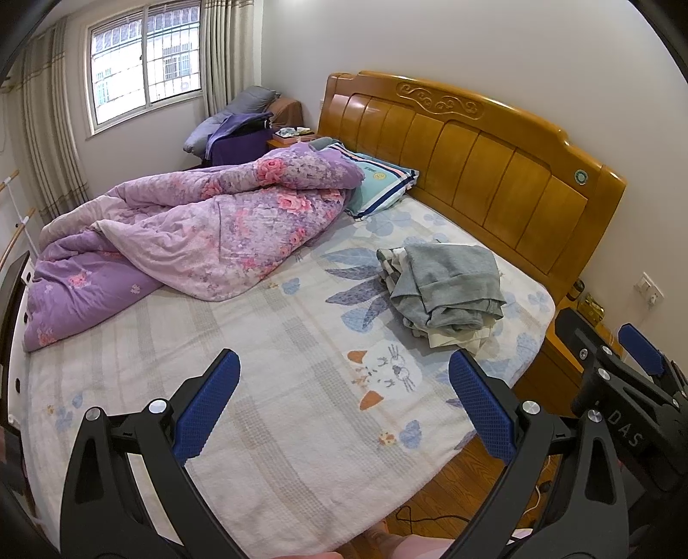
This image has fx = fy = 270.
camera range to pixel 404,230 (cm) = 106.3
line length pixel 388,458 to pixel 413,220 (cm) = 93.2
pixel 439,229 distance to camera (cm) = 107.5
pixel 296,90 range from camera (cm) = 196.1
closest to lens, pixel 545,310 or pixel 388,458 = pixel 388,458
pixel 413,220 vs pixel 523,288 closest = pixel 523,288
